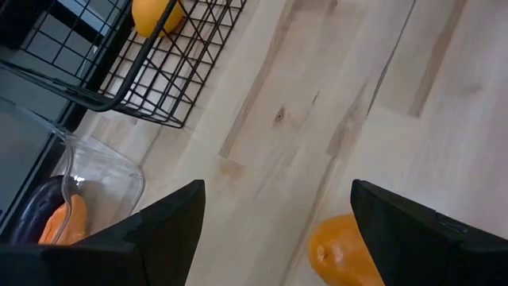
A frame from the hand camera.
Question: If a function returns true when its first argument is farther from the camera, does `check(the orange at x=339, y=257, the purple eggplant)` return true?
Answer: no

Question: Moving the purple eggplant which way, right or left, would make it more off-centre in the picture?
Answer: left

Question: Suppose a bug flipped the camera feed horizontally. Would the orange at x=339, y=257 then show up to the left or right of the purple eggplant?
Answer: left

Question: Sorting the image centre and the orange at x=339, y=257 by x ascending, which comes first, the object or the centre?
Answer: the centre

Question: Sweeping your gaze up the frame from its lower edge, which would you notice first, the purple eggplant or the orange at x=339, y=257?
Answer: the orange

